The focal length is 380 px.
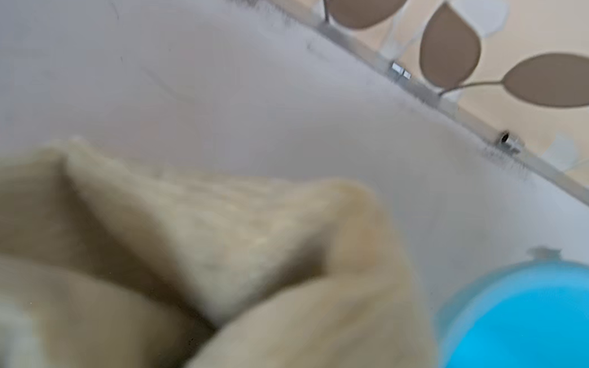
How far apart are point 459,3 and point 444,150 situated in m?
0.144

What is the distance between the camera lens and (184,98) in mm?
372

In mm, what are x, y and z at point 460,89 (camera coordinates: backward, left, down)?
(-451, -197, -102)

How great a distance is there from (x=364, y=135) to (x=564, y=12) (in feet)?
0.669

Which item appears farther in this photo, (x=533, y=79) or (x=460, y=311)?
(x=533, y=79)

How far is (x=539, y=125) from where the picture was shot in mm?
455

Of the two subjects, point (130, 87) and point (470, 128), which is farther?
point (470, 128)

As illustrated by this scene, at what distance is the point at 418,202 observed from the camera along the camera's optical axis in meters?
0.408

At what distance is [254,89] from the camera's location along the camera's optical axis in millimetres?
398

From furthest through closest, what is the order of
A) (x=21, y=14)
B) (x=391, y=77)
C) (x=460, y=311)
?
(x=391, y=77) > (x=21, y=14) > (x=460, y=311)

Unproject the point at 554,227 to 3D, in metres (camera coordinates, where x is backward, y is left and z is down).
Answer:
(-0.451, -0.320, 0.051)

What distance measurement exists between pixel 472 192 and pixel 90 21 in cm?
42.7

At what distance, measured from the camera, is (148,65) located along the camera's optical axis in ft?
1.228

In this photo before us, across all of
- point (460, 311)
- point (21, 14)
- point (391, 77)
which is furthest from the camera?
point (391, 77)

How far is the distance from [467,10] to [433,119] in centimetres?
11.6

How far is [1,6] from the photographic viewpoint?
35.4cm

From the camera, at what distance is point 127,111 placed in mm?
353

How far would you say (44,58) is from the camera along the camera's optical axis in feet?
1.145

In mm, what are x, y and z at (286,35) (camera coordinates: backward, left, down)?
(-435, 7, -151)

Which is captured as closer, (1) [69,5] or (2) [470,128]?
(1) [69,5]

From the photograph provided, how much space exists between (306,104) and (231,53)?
0.091 meters

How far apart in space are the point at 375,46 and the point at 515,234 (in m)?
0.259

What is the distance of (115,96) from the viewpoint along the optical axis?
35.5 cm
